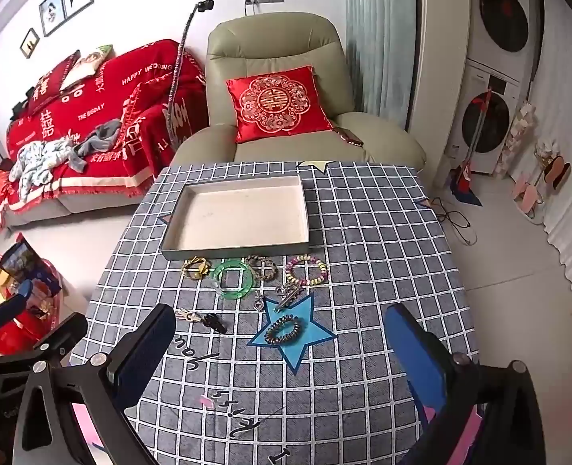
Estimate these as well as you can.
What's the camera depth reading for pixel (321, 221) (mm)?
Answer:
516
Camera-to-pixel (141, 330) range (mm)?
Answer:
82
Give the depth of pixel (342, 77) relative to the camera. [mm]
Answer:
1104
If I'm looking through this camera, how far away is pixel (398, 193) (mm)?
Answer:
568
